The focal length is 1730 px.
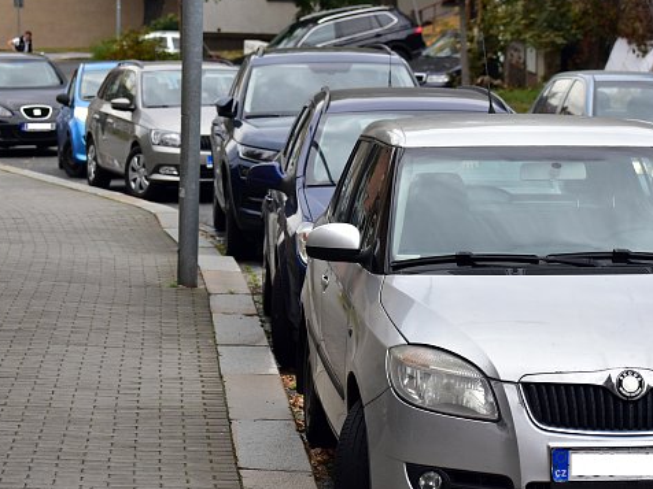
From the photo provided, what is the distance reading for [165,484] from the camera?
282 inches

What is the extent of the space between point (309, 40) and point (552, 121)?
108 ft

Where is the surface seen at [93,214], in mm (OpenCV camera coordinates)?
(-2438, -316, 18108)

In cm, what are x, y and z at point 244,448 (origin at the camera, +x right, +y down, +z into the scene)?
(-37, 92, 781)

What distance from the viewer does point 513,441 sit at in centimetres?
568

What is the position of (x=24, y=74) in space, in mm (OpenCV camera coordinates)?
(-5278, -2968, 30119)

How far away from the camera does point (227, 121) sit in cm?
1668

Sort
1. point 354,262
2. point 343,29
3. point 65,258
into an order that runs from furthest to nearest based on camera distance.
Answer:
1. point 343,29
2. point 65,258
3. point 354,262

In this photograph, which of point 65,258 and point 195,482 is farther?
point 65,258

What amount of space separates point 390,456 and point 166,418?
2672mm

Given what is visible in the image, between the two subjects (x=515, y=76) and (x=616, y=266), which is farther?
(x=515, y=76)

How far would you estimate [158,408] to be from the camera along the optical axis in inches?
338

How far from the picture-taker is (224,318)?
11428 millimetres

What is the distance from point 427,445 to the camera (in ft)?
19.0

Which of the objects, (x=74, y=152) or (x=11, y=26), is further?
(x=11, y=26)

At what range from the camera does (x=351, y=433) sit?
242 inches

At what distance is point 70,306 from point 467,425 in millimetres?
6292

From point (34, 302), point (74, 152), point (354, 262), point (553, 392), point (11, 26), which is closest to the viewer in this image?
point (553, 392)

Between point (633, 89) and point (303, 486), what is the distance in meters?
11.0

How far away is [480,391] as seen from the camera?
5.76 meters

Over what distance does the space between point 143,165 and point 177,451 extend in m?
13.2

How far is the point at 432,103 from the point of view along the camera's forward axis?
1186 centimetres

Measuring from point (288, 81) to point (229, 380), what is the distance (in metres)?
7.29
